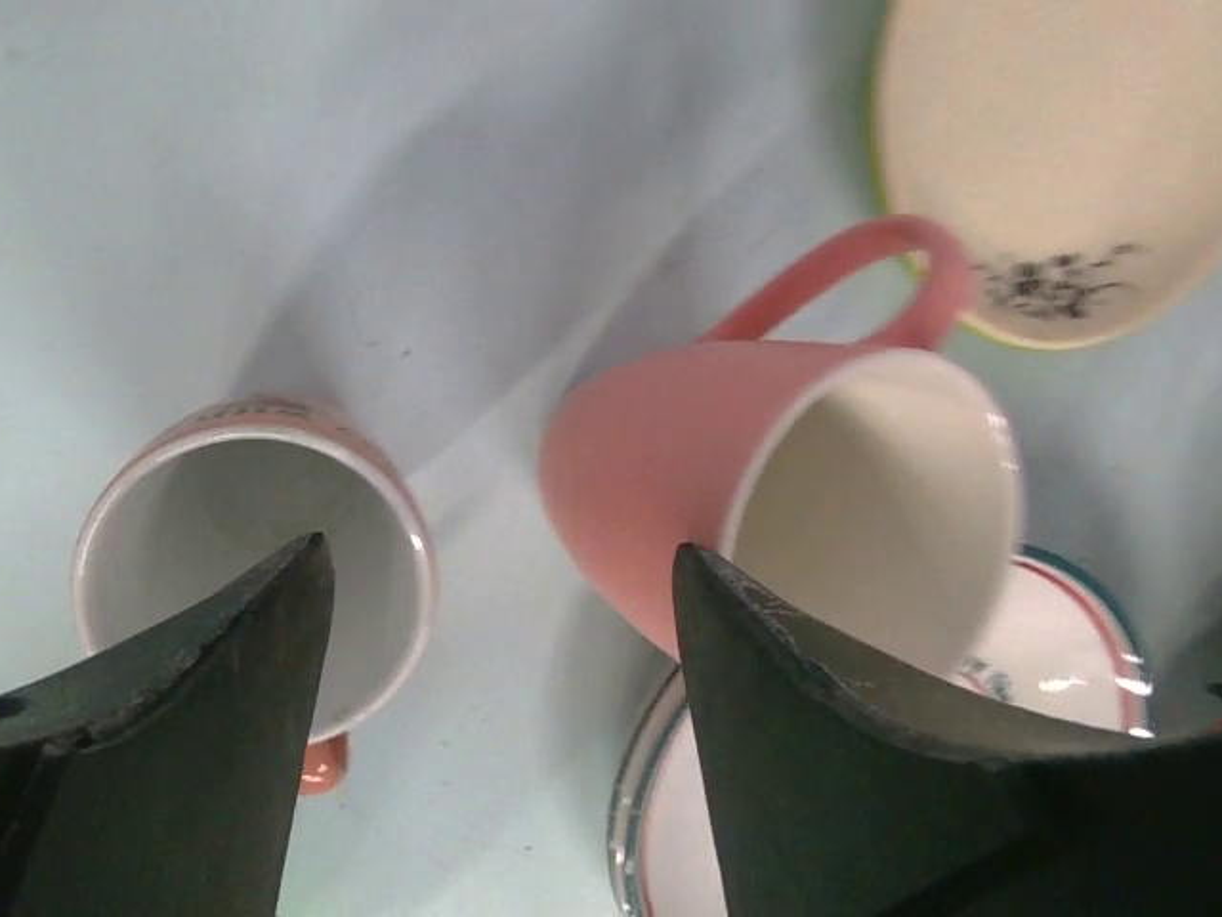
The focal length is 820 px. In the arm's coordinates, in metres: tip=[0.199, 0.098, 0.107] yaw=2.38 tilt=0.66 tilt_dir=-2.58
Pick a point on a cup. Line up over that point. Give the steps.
Cup: pixel (810, 457)
Spot straight below the gripper: (436, 440)
Gap right in the picture ≈ 0.083 m
Gap up in the picture ≈ 0.006 m (measured in the arm's xy plane; from this camera angle, the point appears below the landing spot)
Picture right, in the arm's axes = (cos(yaw), sin(yaw)) = (cos(2.38), sin(2.38)) = (-0.724, 0.690)
Picture up, in the arm's axes = (-sin(yaw), cos(yaw)) = (-0.690, -0.724)
Move = gap right · picture right + gap up · picture up = 0.083 · (-0.724, 0.690) + 0.006 · (-0.690, -0.724) = (-0.064, 0.053) m
Goal = tip + move = (0.199, 0.098) + (-0.064, 0.053) = (0.135, 0.151) m
Length of the move = √((-0.064)² + 0.053²) = 0.083 m
Lined up already (within 0.02 m)? 0.083 ≥ 0.02, so no
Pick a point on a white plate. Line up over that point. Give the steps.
White plate: pixel (1085, 119)
Spot straight below the gripper: (436, 440)
Gap right in the picture ≈ 0.205 m
Gap up in the picture ≈ 0.096 m
Picture right, in the arm's axes = (cos(yaw), sin(yaw)) = (cos(2.38), sin(2.38)) = (-0.724, 0.690)
Picture up, in the arm's axes = (-sin(yaw), cos(yaw)) = (-0.690, -0.724)
Move = gap right · picture right + gap up · picture up = 0.205 · (-0.724, 0.690) + 0.096 · (-0.690, -0.724) = (-0.215, 0.072) m
Goal = tip + move = (0.199, 0.098) + (-0.215, 0.072) = (-0.016, 0.170) m
Length of the move = √((-0.215)² + 0.072²) = 0.227 m
Lined up already (within 0.02 m)? 0.227 ≥ 0.02, so no
